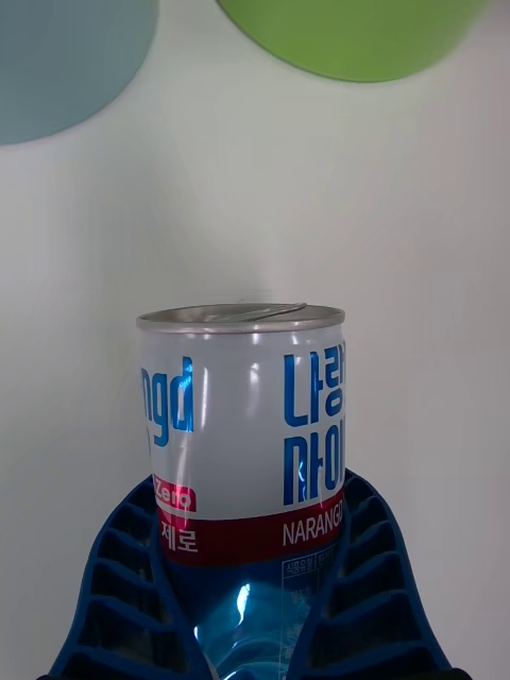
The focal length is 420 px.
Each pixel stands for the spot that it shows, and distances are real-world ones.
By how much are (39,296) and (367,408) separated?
0.141 meters

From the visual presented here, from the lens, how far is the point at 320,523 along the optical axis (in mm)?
96

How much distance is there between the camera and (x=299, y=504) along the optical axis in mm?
92

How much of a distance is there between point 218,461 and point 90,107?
6.38 inches

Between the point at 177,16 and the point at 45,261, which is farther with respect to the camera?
the point at 177,16

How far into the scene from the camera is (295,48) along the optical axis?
0.184 meters

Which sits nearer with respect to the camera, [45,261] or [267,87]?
[45,261]

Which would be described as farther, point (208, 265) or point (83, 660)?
point (208, 265)

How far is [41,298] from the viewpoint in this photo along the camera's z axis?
165 millimetres

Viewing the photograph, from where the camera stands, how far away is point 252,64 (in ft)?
0.632

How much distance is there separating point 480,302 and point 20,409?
0.201 metres

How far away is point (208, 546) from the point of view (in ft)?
0.299

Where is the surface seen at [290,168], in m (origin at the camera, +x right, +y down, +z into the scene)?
(0.017, -0.079, 0.188)

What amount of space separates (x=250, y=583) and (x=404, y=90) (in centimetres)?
22.0

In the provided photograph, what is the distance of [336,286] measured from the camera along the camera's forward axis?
0.183m

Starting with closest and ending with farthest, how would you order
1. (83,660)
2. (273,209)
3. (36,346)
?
(83,660) → (36,346) → (273,209)

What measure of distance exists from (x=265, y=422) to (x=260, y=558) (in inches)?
1.23

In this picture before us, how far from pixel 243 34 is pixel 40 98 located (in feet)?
0.327

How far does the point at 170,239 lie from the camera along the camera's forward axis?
17.6 centimetres

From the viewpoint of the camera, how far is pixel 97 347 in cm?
16.5

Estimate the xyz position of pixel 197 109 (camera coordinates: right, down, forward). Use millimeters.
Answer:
(-25, -104, 186)

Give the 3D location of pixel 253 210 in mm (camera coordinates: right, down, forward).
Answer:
(0, -57, 183)

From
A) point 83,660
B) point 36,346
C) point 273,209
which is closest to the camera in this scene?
point 83,660
